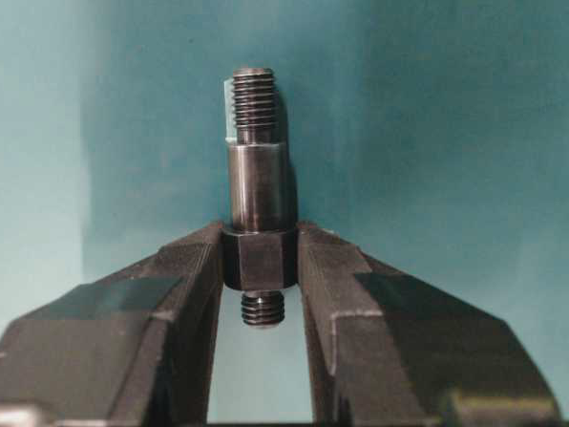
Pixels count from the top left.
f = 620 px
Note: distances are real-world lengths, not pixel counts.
The distance from the point at (48,95) to the point at (48,26) is 14 mm.
Relative to the camera, the point at (48,95) sits at a depth of 131 mm.
In this image, the depth of the point at (141,26) is roughly 130 mm.
In camera coordinates, the point at (67,50) has a depth of 129 mm.
The estimated depth of the point at (65,145) from the camera is 135 mm.
Along the camera's viewing axis, the point at (26,161) is 135 mm out.
The range from the camera to the point at (48,26) is 127 mm.
The point at (65,145) lies at a distance from the point at (134,170) of about 16 mm.
